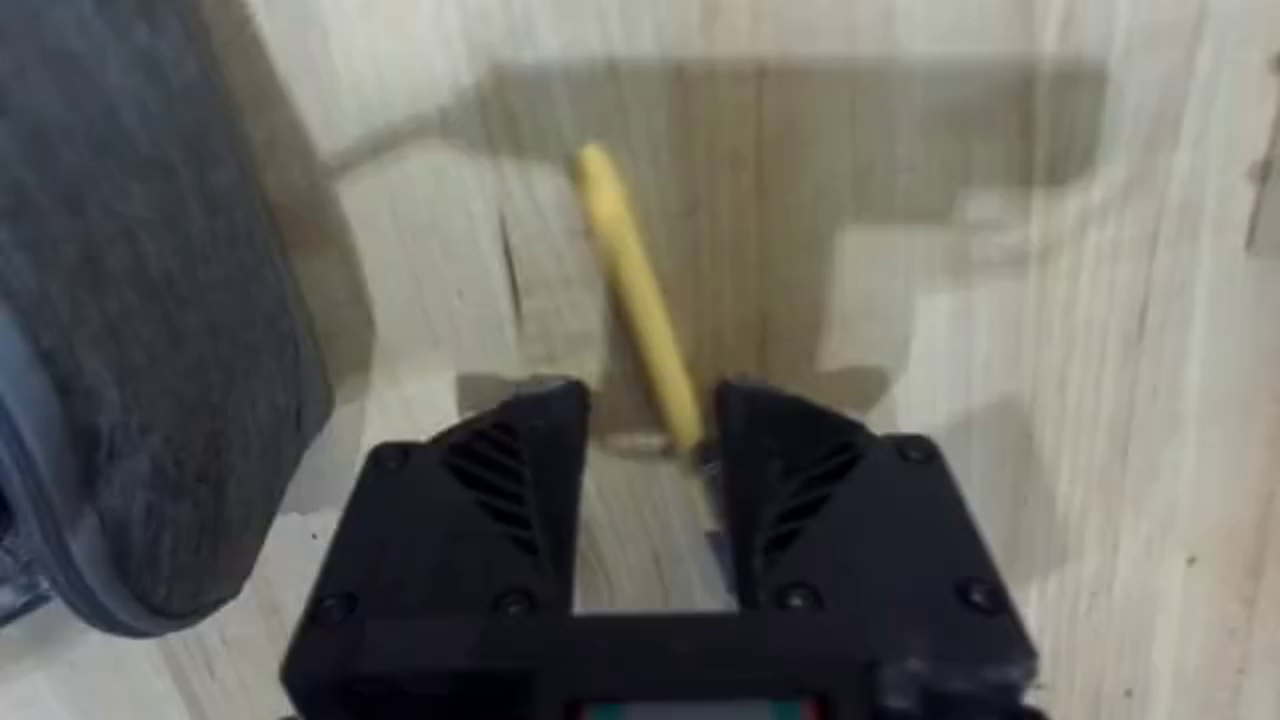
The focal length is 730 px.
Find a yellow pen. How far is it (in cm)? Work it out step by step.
Location: (639, 301)
Edges: (585, 144), (692, 450)
Span in pixels = √((692 - 585)² + (450 - 144)²) = 324 px
True span ≈ 8.9 cm
Distance = focal length · true span / span in pixels = 730 · 8.9 / 324 = 20.1 cm
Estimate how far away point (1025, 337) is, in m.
0.20
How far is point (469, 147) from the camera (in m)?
0.18
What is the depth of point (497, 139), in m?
0.18
